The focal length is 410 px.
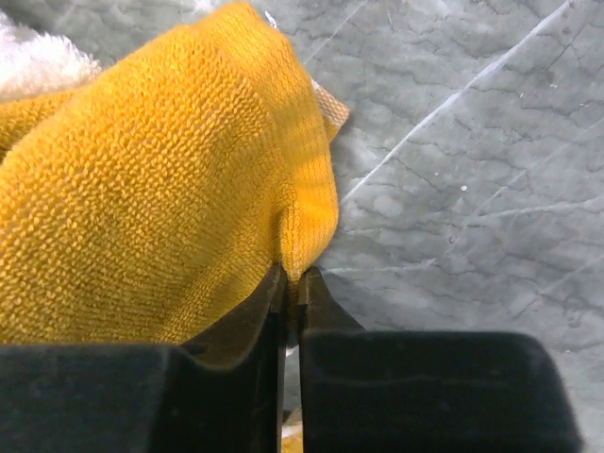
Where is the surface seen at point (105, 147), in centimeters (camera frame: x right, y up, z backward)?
(-3.9, 1.6, -8.2)

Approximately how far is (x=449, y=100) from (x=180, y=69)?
0.267 feet

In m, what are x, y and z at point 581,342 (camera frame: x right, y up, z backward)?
(0.104, -0.043, -0.148)

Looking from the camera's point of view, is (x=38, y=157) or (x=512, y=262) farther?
(x=512, y=262)

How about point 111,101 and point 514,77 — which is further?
point 514,77

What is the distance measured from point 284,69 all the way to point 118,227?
0.170 ft

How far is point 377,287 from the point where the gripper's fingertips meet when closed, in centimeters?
3.0

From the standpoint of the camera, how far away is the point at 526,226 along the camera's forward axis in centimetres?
13.6

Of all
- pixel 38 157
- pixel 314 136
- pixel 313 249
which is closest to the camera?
pixel 38 157

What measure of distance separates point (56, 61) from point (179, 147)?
41mm

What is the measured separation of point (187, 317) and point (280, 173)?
0.165 ft

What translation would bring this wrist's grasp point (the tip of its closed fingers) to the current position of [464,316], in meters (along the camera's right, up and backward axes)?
(0.062, -0.016, -0.001)

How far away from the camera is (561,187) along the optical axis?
130 millimetres

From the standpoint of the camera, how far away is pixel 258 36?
0.306 ft

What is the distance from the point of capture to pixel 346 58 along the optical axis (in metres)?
0.12

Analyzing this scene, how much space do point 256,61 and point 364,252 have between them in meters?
0.08

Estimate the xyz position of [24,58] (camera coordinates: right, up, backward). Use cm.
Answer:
(-6.4, 3.9, -9.5)

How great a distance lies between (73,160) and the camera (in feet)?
0.26

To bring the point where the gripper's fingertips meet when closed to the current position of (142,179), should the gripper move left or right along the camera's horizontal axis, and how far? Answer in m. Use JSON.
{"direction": "left", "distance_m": 0.032}

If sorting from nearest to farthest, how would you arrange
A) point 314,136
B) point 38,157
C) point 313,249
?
1. point 38,157
2. point 314,136
3. point 313,249

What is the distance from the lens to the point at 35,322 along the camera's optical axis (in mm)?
83

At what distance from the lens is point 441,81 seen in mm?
124

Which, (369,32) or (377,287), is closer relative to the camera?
(369,32)

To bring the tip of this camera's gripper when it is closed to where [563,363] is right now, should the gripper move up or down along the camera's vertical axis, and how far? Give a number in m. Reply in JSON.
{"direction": "down", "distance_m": 0.034}

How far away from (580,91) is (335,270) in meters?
0.10

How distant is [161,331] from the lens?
0.378 ft

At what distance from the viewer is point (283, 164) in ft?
0.38
